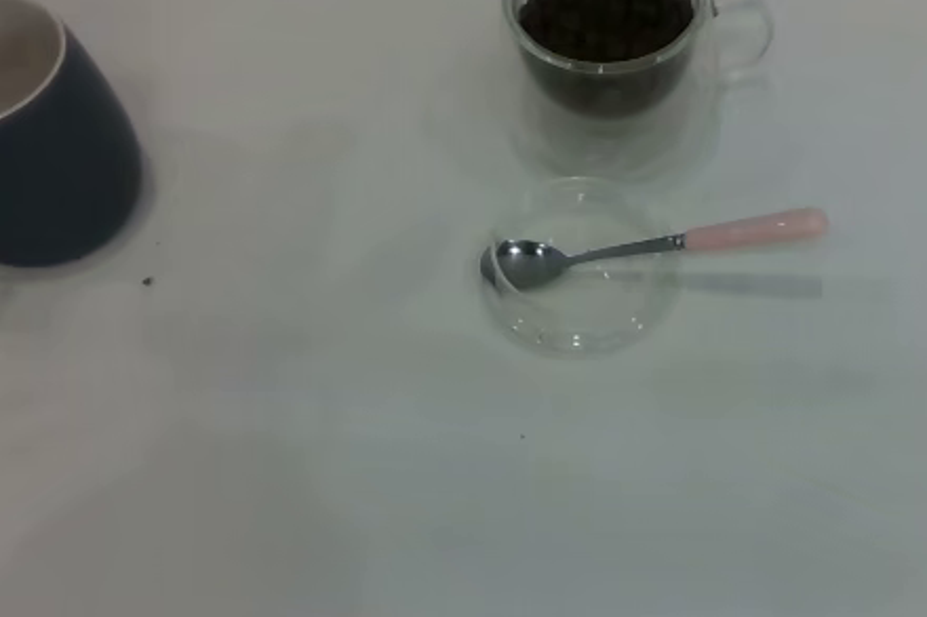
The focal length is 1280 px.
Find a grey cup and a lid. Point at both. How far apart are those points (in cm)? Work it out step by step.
Grey cup: pixel (30, 135), depth ≈ 50.7 cm
Lid: pixel (580, 306), depth ≈ 55.6 cm
Difference across the image ≈ 22.3 cm
Depth difference = 55.6 - 50.7 = 4.9 cm
Straight-line distance = √(difference across the image² + depth difference²) = √(22.3² + 4.9²) = 22.8 cm
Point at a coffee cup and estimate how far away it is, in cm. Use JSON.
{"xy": [605, 30], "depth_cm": 54.2}
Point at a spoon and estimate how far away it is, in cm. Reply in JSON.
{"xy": [673, 245], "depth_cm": 56.5}
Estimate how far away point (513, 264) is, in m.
0.561
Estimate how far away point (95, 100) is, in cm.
53.6
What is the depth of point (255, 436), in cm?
52.9
